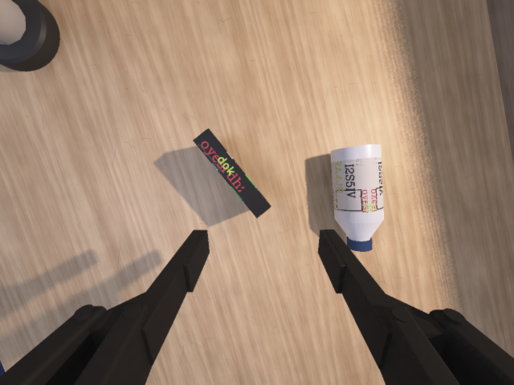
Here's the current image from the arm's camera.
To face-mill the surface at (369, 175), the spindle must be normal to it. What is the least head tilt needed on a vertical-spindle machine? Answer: roughly 2°
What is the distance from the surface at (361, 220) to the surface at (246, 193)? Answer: roughly 0.141 m
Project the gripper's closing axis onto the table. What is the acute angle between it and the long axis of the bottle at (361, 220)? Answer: roughly 85°
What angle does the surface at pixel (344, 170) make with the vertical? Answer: roughly 35°
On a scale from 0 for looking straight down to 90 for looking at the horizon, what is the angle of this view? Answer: roughly 6°
